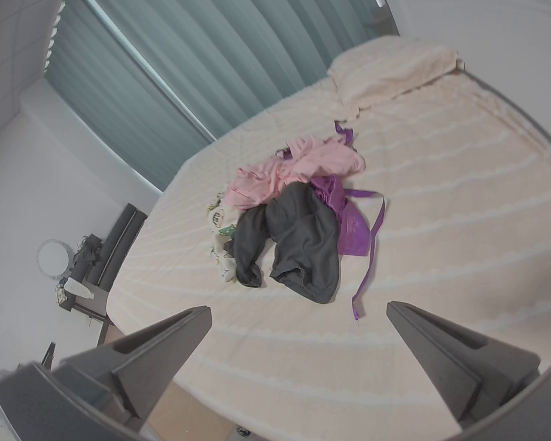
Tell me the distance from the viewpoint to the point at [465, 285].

Close to 16.7 centimeters.

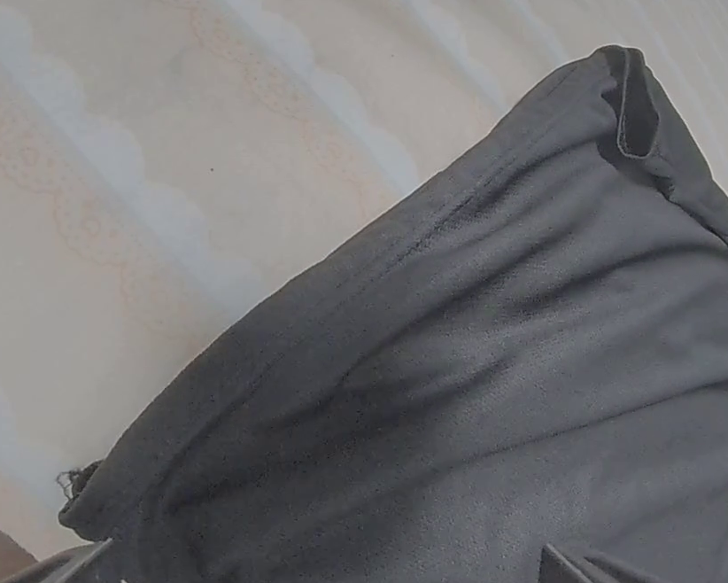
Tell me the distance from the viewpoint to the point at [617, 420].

Close to 20.7 centimeters.

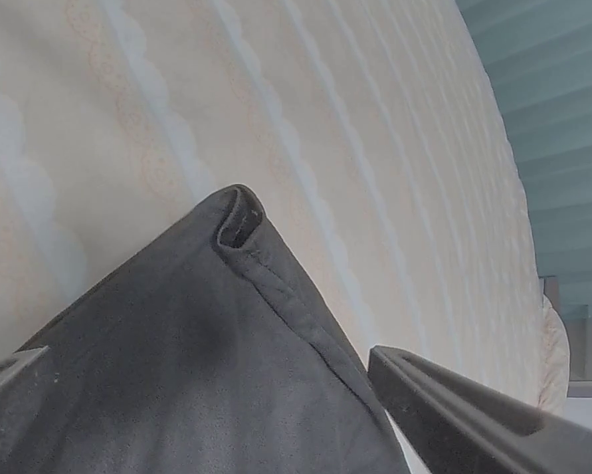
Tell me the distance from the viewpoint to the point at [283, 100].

Close to 21.9 centimeters.

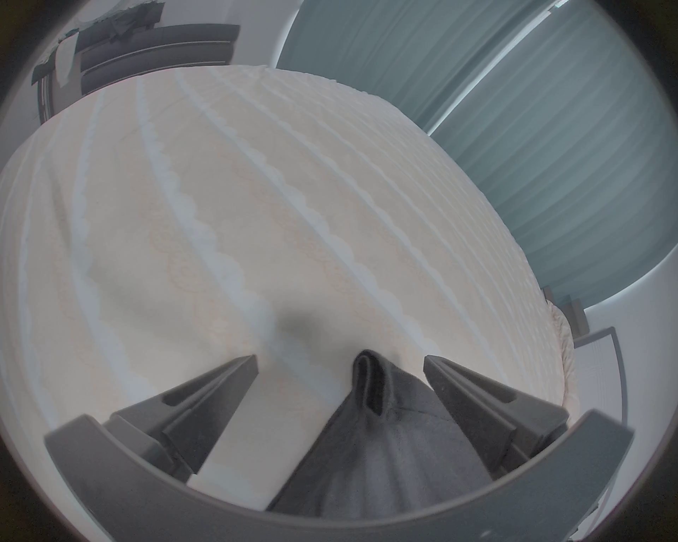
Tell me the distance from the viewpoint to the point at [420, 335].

Close to 14.0 centimeters.

